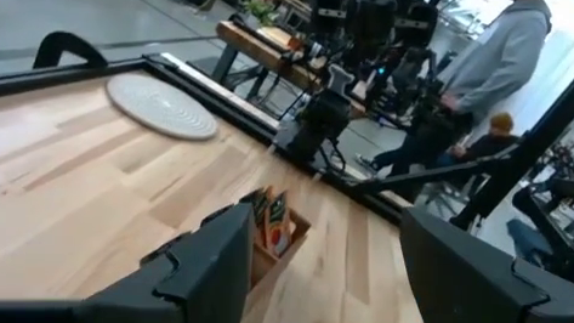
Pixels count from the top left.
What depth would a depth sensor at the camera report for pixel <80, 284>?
Depth: 337 mm.
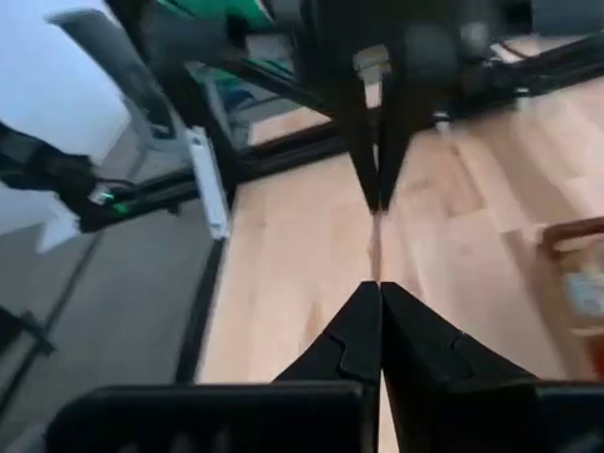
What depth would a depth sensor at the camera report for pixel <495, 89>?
Depth: 521 mm.
